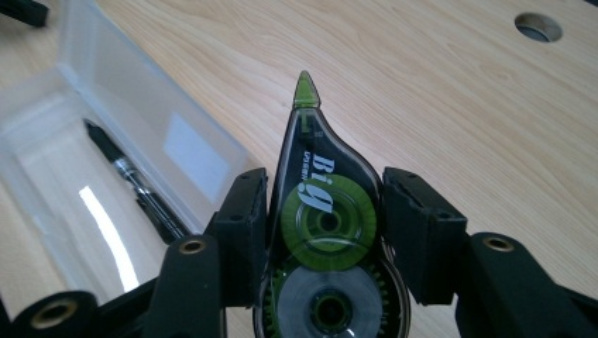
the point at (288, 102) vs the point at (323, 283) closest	The point at (323, 283).
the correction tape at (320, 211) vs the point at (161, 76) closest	The correction tape at (320, 211).
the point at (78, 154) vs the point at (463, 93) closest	The point at (78, 154).
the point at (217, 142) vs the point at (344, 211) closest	The point at (344, 211).
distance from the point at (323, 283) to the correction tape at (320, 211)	20 mm.
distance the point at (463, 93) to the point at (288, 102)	162 mm.
